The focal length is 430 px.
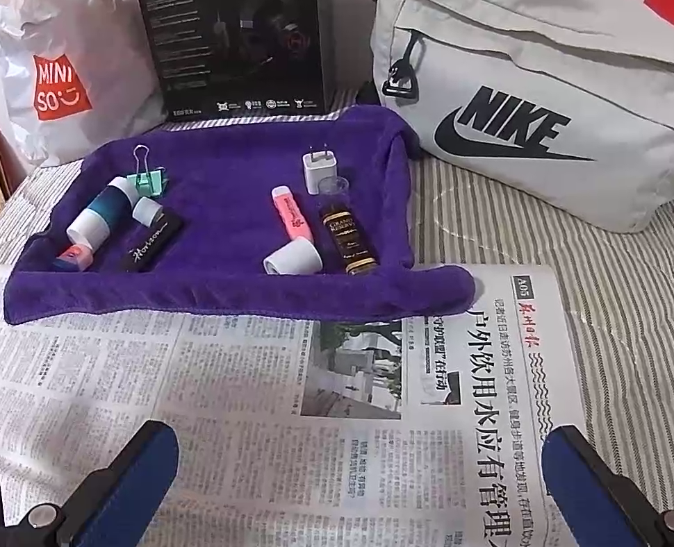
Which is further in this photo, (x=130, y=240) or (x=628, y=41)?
(x=130, y=240)

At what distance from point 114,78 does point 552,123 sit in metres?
0.470

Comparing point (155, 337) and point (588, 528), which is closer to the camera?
point (588, 528)

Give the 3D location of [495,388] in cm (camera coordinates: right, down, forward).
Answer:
(9.8, 7.0, 24.5)

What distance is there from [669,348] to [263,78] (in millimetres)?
492

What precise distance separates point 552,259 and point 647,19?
0.239 m

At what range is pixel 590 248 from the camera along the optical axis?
1.064ft

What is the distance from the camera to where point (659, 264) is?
30.8cm

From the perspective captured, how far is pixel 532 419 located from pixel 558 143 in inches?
8.85

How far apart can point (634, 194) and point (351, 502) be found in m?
0.327

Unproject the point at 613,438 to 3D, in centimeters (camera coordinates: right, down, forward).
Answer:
(17.3, 10.1, 21.3)

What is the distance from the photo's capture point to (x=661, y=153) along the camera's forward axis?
26.2 centimetres

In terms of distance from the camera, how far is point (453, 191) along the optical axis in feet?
1.243

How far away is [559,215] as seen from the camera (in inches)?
13.97

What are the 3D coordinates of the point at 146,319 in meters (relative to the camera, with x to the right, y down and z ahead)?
(-0.148, 0.034, 0.306)

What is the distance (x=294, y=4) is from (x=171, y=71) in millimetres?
177

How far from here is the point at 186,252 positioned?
0.345 metres

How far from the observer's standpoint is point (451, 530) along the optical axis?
0.190 meters

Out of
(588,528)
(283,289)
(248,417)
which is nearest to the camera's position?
(588,528)

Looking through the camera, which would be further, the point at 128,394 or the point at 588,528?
the point at 128,394

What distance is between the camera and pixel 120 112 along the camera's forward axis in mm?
463

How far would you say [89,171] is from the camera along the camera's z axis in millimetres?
403

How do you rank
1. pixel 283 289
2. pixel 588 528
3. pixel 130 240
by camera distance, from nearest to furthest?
pixel 588 528 → pixel 283 289 → pixel 130 240
